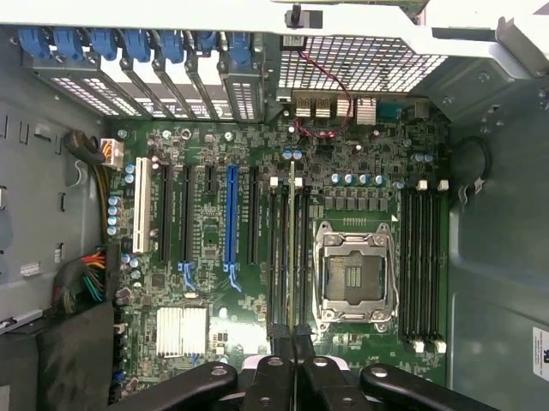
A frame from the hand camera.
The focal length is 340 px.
how far away is point (x=158, y=306) from the camera in this shot
Answer in centimeters. Format: JSON -> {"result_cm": 31.3}
Which is at a greater distance from the camera, point (x=530, y=63) or point (x=352, y=253)? Format: JSON -> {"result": "point (x=352, y=253)"}
How much is the distance from point (x=530, y=63) to point (x=286, y=264) in centimeters? Format: JSON -> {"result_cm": 22.6}
Which of point (x=33, y=20) and point (x=383, y=180) is at the greater distance from the camera? Format: JSON -> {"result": "point (x=383, y=180)"}
What is the distance between point (x=352, y=253) and point (x=383, y=180), measured point to point in centimeters? Format: JSON -> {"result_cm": 7.5}
Taking depth into account, what's the distance between point (x=413, y=359) and point (x=33, y=20) in centimeters? Format: JSON -> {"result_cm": 37.7}
Could you estimate how far point (x=286, y=264) is from the camera in centimeters? Format: JSON -> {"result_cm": 31.4}
Depth of point (x=413, y=359) from the viewer in centimeters? Format: JSON -> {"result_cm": 31.6}
